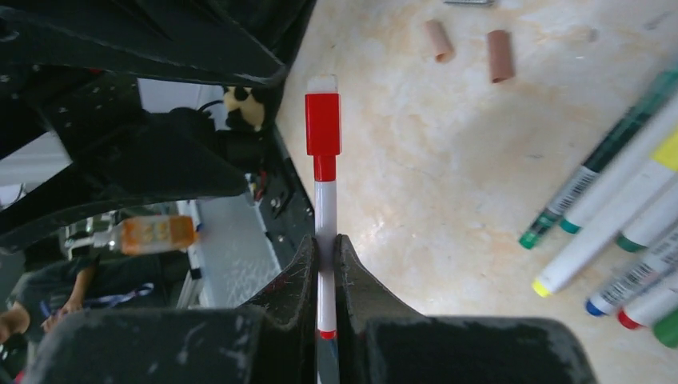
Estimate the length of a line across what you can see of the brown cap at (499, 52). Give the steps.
Actual size ≈ 3.1 cm
Endpoints: (497, 30), (503, 80)
Size in pixels = √((503 − 497)² + (80 − 30)²) = 50 px
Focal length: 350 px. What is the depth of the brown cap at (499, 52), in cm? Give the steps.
Distance from the camera = focal length × actual size / size in pixels = 350 × 3.1 / 50 = 21.7 cm
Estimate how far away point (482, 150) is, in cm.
23.7
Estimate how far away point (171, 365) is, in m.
0.031
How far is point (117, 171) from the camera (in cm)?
18.4
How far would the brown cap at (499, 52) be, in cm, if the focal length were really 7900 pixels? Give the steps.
Distance from the camera = focal length × actual size / size in pixels = 7900 × 3.1 / 50 = 489.8 cm
